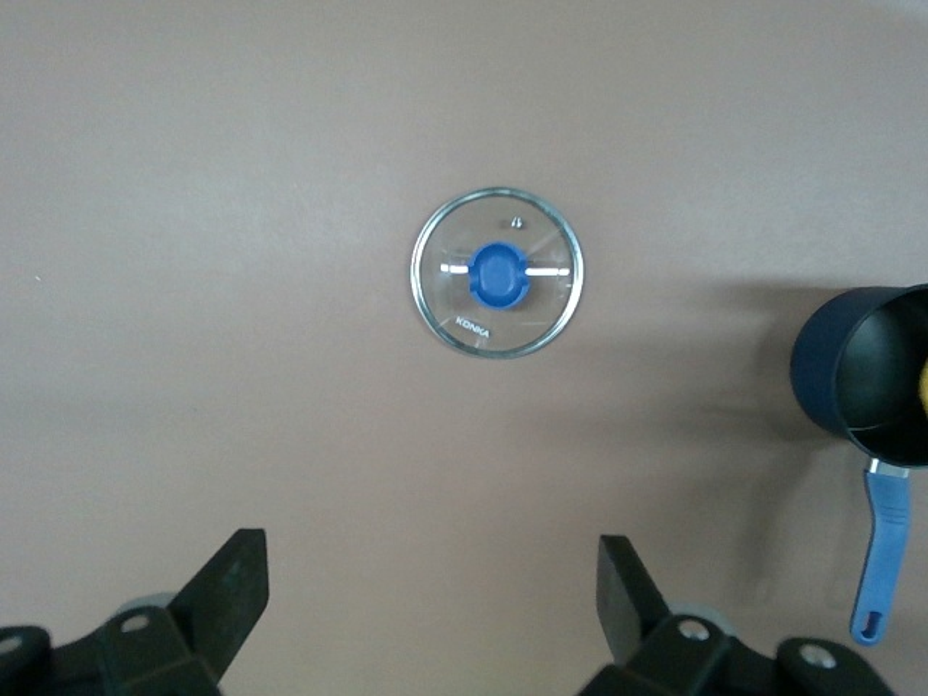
- fingertips to the blue knob under 30 centimeters? Yes or no?
- No
